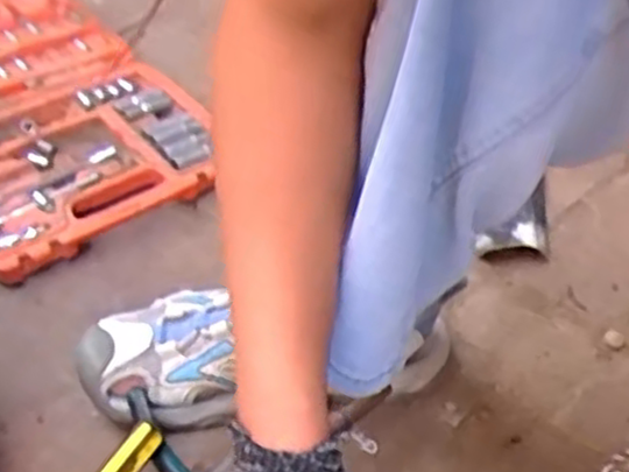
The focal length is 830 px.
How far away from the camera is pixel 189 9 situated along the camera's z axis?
1.01 metres

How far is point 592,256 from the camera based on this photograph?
0.74 meters

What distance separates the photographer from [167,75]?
88.9 cm

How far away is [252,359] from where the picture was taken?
0.39 meters

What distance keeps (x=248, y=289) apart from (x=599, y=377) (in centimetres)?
37.5

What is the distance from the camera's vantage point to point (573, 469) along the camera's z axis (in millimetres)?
590

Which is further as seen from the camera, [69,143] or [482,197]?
[69,143]

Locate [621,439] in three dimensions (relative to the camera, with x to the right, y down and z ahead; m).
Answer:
(0.230, 0.153, 0.602)

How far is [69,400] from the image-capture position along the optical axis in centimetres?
61.8

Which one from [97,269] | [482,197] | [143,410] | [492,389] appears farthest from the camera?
[97,269]

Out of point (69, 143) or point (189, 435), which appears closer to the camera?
point (189, 435)

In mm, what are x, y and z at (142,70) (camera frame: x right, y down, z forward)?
(-177, -171, 891)

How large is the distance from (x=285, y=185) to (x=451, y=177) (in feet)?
0.26

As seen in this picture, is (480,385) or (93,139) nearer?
(480,385)

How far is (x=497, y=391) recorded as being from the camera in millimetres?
636

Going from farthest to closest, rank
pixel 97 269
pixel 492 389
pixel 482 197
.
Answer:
pixel 97 269, pixel 492 389, pixel 482 197

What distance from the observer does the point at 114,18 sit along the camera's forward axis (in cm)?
97.7

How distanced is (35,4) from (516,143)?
0.75m

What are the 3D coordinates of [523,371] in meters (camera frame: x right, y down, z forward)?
(0.168, 0.109, 0.652)

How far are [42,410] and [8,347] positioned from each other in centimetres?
6.1

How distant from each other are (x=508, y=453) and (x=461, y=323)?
0.409ft

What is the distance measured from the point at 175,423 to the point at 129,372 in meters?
0.05

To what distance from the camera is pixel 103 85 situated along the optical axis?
0.85m
